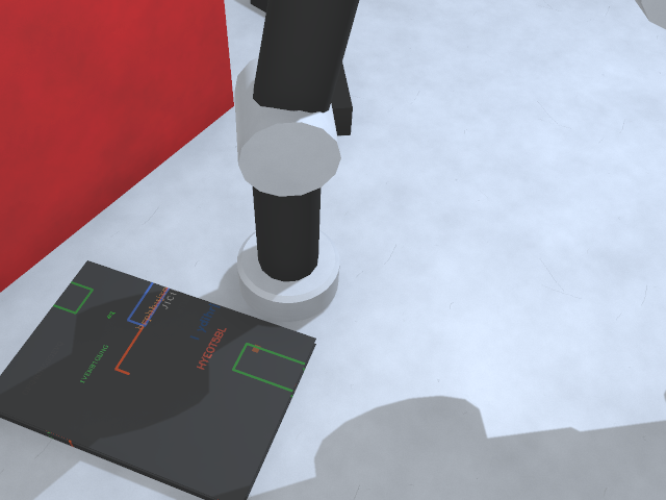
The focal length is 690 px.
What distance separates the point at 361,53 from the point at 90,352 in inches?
18.10

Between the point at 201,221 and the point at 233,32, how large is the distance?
0.292 metres

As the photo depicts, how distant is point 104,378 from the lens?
51.7 cm

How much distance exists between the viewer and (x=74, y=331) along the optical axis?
1.777ft

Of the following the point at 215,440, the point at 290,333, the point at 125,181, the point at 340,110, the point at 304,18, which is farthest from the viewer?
the point at 340,110

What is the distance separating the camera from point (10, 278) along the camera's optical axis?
1.889 feet

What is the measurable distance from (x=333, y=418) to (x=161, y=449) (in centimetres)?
12.5

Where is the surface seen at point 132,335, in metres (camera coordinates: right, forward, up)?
(-0.157, 0.541, -0.067)

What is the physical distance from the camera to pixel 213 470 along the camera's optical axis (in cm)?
47.7

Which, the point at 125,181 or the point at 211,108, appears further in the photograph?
the point at 211,108

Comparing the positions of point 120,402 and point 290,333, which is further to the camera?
point 290,333

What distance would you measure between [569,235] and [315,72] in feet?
1.127

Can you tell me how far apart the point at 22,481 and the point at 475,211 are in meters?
0.435

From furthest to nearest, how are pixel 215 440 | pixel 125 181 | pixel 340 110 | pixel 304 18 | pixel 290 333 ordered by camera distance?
1. pixel 340 110
2. pixel 125 181
3. pixel 290 333
4. pixel 215 440
5. pixel 304 18

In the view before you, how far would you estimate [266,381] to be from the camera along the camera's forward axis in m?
0.521

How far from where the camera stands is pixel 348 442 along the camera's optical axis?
504 mm

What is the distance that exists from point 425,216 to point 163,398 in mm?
287

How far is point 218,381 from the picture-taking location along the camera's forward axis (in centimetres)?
51.9

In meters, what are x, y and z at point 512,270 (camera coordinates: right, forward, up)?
(0.158, 0.608, -0.018)

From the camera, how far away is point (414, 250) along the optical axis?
61.8 centimetres

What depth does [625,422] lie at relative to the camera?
0.522m

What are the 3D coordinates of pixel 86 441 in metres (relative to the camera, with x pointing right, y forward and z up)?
(-0.174, 0.487, -0.135)
